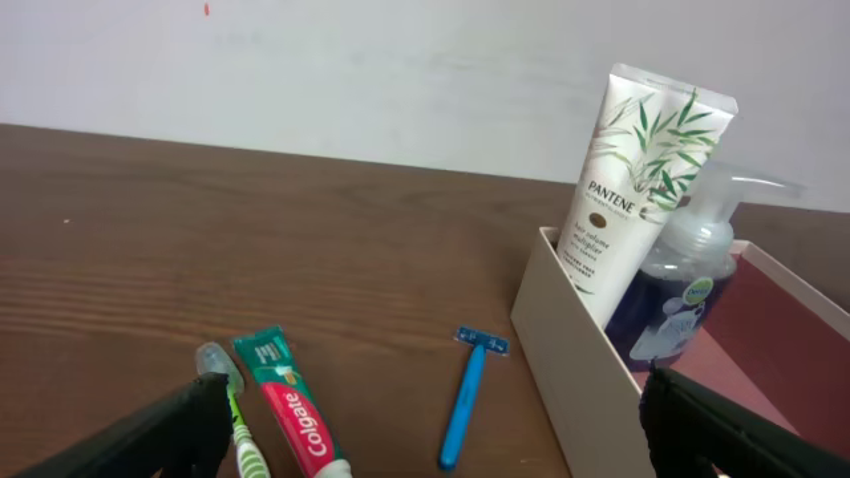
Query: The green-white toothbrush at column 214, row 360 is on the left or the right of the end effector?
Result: left
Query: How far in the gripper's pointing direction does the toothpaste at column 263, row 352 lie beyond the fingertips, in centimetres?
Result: 15.2
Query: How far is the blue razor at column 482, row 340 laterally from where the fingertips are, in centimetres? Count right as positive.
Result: +4.2
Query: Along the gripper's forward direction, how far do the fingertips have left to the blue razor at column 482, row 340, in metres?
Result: 0.196
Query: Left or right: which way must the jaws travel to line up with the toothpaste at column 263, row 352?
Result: left
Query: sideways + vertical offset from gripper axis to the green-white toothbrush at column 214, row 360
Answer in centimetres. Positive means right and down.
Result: [-13.0, +10.9]
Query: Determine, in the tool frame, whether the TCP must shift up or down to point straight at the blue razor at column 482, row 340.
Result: down
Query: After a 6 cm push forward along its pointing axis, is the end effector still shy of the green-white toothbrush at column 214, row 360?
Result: Yes
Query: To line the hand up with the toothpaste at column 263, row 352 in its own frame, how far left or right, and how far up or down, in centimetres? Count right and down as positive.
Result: [-10.9, +12.0]
